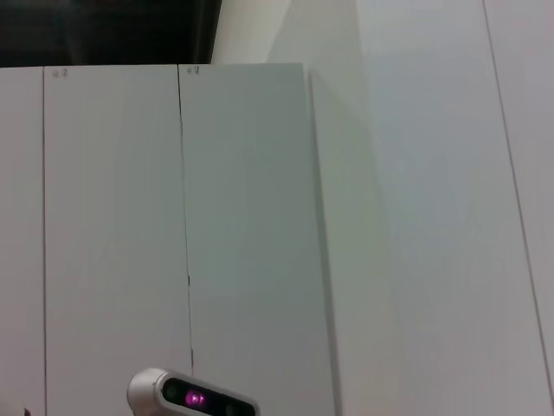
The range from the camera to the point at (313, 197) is 4.7 feet.
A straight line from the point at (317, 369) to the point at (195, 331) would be 1.1 feet long.
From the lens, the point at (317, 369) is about 4.4 feet away.
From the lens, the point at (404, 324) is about 3.0 feet away.
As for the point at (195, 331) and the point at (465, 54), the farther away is the point at (195, 331).
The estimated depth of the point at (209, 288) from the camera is 4.6 feet.
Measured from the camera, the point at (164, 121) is 4.8 feet away.
